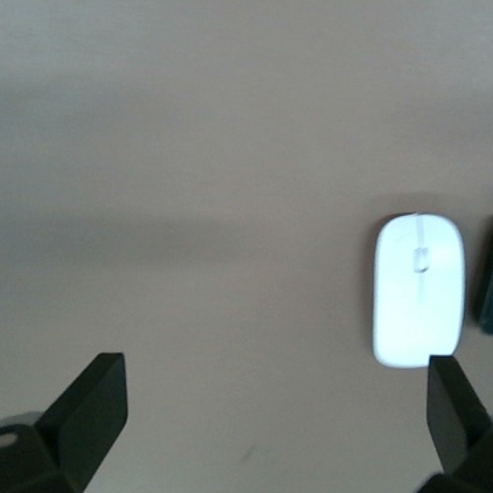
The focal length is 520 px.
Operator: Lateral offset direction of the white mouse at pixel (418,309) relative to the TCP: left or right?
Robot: right
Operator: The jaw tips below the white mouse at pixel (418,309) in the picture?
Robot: yes
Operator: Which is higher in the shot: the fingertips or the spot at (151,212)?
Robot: the spot at (151,212)
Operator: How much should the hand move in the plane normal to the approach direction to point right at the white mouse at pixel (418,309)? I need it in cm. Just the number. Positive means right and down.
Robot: [8.1, 3.1]
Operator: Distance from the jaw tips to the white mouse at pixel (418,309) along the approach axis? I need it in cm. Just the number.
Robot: 16.8
